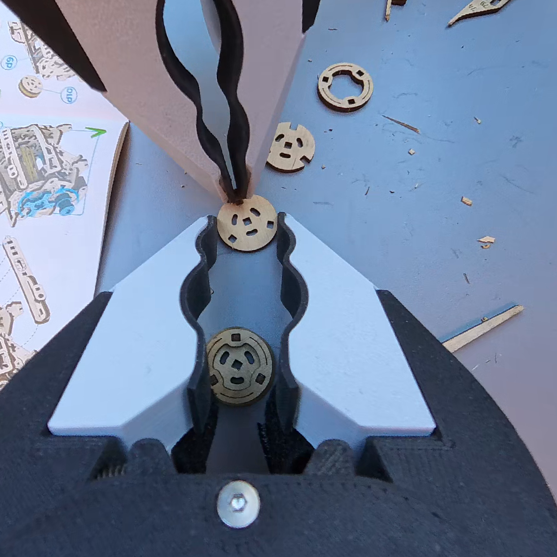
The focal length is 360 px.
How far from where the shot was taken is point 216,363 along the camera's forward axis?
13.6 cm

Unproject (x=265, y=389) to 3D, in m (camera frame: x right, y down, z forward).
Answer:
(-0.006, 0.040, 0.135)

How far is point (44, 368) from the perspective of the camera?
0.237ft

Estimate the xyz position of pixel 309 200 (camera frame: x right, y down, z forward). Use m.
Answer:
(0.013, -0.035, 0.157)

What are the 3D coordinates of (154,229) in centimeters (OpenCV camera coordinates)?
(-5.4, -2.2, 15.0)

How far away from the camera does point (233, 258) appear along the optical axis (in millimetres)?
150

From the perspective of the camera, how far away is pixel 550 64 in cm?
17.8

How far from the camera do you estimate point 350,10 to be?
0.180 m

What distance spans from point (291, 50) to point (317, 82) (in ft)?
0.247

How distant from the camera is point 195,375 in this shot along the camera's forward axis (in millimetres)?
73

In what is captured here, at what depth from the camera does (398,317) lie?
9.0cm

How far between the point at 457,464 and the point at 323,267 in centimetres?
5.6

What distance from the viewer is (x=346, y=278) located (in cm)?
10.1

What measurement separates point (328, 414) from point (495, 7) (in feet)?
0.718

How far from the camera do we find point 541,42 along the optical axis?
18.0 centimetres

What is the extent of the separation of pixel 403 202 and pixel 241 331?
8.9 centimetres
